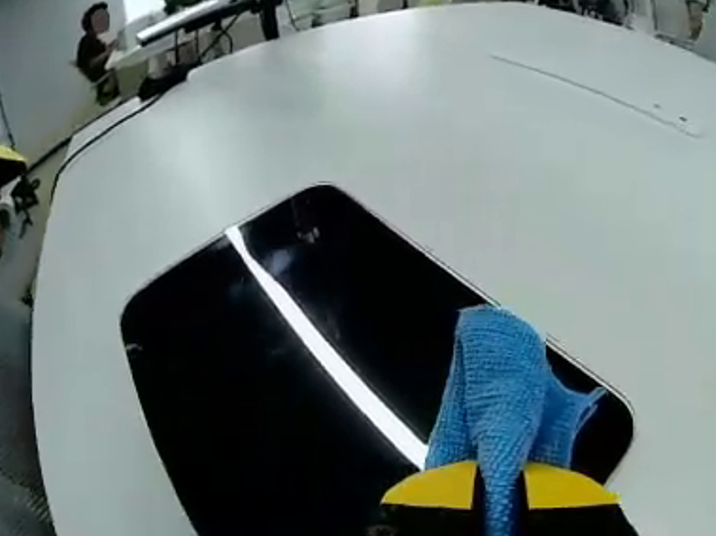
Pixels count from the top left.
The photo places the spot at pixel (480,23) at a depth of 0.648 meters.
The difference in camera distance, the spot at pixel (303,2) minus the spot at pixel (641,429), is 3.922 meters.
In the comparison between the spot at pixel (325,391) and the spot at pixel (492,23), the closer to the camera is the spot at pixel (325,391).
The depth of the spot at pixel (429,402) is 0.137 meters.
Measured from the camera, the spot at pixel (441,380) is 0.143 meters away.
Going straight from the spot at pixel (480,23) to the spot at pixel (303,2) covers 4.441 meters.
